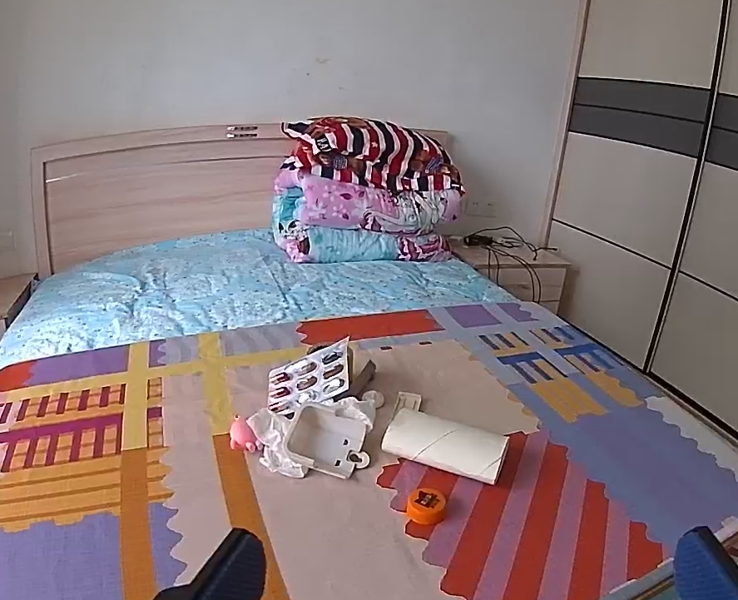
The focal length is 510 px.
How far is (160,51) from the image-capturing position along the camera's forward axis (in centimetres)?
173.1

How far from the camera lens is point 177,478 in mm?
383

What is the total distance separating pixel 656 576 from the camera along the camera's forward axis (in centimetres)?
28.8

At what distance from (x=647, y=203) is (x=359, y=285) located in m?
1.324

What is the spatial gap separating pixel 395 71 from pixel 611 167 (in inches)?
42.15

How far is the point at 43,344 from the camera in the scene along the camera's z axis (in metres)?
1.184

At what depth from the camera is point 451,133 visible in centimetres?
225.5

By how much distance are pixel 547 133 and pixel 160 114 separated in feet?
5.904

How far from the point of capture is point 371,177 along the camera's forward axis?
1786 mm

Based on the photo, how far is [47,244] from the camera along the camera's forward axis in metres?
1.807

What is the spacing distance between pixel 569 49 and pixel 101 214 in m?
2.254

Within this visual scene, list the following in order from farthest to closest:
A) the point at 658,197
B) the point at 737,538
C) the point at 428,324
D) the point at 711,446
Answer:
the point at 658,197
the point at 428,324
the point at 711,446
the point at 737,538

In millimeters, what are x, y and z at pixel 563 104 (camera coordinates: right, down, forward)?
(932, -1040, 2358)

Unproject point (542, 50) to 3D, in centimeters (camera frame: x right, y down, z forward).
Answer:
(77.4, -126.8, 221.1)

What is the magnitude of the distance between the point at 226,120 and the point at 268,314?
1009mm

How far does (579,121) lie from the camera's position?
230.6cm

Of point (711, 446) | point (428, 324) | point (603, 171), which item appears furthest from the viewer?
point (603, 171)

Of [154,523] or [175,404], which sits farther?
[175,404]

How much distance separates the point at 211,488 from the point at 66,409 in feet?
0.692

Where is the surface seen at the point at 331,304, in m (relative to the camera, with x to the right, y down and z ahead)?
(-0.106, 0.013, 1.450)

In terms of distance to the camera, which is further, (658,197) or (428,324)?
(658,197)

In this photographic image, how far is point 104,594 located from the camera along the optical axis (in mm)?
269

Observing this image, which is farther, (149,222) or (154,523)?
(149,222)
